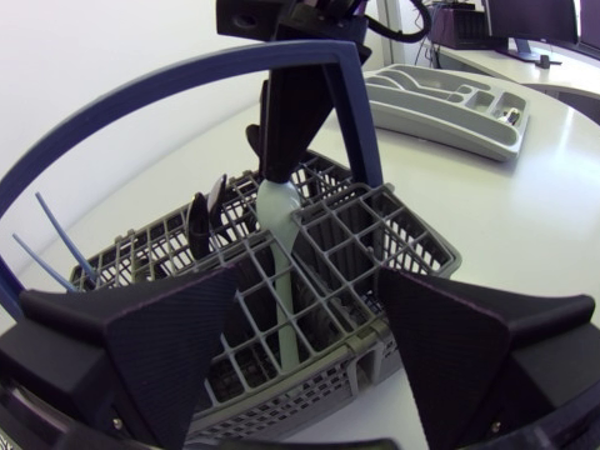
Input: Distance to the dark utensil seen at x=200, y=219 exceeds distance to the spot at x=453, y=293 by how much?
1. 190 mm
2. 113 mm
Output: 2. 113 mm
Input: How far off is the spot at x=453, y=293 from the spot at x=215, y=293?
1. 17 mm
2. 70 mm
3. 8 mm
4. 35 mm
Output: 2. 70 mm
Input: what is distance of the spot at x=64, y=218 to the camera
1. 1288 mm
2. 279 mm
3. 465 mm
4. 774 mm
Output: 3. 465 mm
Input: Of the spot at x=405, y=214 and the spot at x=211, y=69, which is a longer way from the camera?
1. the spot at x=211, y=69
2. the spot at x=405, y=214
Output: 2. the spot at x=405, y=214
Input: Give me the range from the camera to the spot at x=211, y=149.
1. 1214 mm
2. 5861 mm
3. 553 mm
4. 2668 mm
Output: 3. 553 mm
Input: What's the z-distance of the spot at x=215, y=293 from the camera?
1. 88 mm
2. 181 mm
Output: 1. 88 mm
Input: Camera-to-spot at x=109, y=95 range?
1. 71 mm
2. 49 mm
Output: 1. 71 mm
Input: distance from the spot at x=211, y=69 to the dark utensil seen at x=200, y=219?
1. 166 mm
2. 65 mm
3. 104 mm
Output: 3. 104 mm
